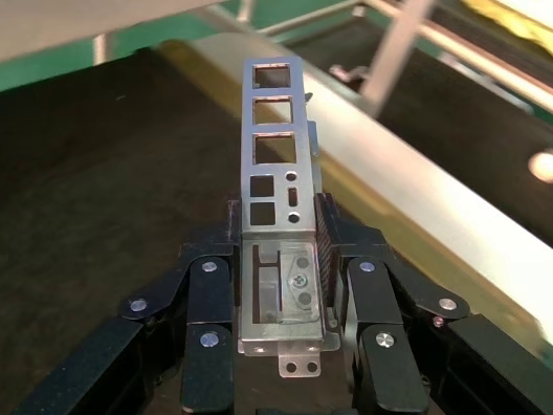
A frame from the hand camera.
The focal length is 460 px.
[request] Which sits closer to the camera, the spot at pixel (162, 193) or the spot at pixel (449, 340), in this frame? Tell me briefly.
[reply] It's the spot at pixel (449, 340).
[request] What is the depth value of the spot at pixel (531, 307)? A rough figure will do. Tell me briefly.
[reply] I'd say 46 centimeters.
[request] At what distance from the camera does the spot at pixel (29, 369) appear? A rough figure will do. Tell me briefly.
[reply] It's 25 centimeters away.
